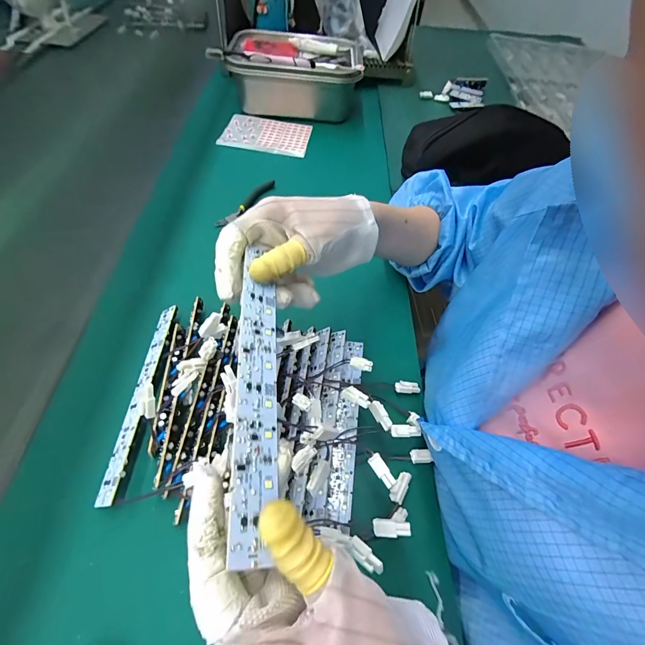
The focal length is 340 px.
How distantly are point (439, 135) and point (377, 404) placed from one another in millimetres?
435

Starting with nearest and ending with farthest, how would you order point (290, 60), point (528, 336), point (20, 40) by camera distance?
point (528, 336) → point (290, 60) → point (20, 40)

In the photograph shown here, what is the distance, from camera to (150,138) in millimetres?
1151

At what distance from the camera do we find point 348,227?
258 mm

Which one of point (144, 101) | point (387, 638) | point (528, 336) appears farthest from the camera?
point (144, 101)

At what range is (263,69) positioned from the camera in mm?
585

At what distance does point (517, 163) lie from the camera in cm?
51.6

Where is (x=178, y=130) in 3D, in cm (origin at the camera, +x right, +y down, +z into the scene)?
(-52.2, -69.5, 122.2)

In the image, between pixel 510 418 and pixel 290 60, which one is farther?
pixel 290 60

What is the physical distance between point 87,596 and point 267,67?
73.4 centimetres

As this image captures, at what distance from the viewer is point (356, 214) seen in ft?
0.87

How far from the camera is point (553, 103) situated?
743 mm

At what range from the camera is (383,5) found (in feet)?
2.77

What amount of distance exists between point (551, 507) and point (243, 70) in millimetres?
716

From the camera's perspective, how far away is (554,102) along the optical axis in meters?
0.74

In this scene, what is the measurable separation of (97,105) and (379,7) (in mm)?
789

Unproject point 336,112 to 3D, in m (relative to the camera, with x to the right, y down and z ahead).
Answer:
(0.028, -0.407, 0.655)

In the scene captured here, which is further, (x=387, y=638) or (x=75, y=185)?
(x=75, y=185)

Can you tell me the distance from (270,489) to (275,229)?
0.17 meters

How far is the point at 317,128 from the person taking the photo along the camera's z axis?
2.133 feet

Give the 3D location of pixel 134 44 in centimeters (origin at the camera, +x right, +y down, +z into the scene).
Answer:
(-46.3, -68.4, 82.9)

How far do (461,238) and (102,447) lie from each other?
0.42 m

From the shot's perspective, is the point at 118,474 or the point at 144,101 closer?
the point at 118,474
